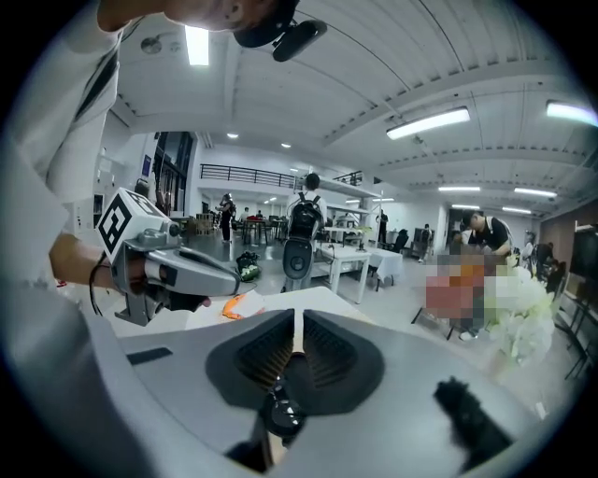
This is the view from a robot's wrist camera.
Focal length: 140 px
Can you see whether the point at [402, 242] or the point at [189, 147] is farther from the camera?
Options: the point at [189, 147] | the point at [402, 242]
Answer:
the point at [189, 147]
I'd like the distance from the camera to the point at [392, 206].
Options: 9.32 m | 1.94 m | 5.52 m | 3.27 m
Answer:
5.52 m
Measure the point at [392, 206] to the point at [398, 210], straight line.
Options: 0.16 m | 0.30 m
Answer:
0.30 m
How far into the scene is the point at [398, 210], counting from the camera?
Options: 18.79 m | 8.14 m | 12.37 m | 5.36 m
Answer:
5.36 m
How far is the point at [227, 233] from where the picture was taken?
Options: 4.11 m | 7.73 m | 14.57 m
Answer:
4.11 m
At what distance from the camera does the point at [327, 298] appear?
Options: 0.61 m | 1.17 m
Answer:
0.61 m
